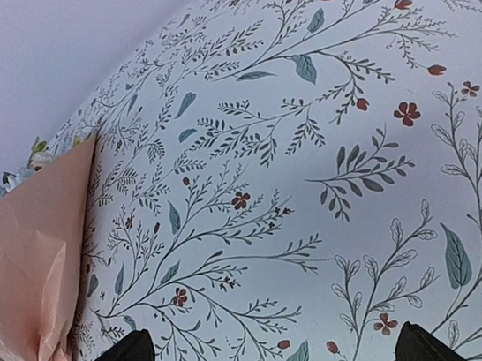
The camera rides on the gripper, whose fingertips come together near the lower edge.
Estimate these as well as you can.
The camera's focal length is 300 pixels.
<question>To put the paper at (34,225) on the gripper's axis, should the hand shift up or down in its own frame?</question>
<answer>Shift down.</answer>
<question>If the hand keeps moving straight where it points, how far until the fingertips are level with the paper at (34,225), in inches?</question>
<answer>Around 5.5 inches forward.</answer>
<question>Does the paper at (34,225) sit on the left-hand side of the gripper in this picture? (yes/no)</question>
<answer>Yes</answer>
